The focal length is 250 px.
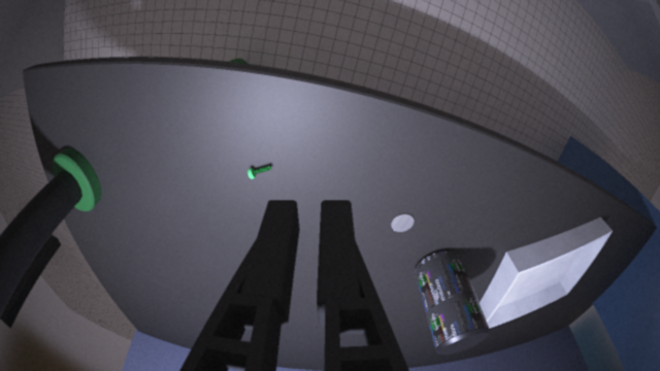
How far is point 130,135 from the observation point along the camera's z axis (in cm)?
19.9

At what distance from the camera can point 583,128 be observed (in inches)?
38.64

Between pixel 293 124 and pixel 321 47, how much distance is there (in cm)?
77.6

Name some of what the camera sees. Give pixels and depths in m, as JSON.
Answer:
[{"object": "coin", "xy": [402, 223], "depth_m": 0.267}, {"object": "bolt", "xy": [257, 171], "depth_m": 0.221}, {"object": "tray", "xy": [545, 277], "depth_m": 0.384}, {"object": "can", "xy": [450, 303], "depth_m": 0.235}]

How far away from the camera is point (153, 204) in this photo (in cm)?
24.8

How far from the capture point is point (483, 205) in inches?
10.24

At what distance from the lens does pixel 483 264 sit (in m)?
0.328

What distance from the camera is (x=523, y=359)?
675 mm

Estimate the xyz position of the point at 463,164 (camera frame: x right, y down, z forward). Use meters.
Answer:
(0.133, -0.021, 0.229)

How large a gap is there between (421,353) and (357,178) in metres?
0.615

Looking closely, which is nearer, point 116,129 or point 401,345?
point 116,129

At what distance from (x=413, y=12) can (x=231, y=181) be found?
2.995 feet

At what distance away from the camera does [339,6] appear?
747 millimetres

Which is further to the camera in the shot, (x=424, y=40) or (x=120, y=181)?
(x=424, y=40)

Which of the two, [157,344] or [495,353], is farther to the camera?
[495,353]

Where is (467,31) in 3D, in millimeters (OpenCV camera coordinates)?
(547, -613, 777)

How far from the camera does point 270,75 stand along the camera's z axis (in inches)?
7.10

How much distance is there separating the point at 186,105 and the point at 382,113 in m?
0.168
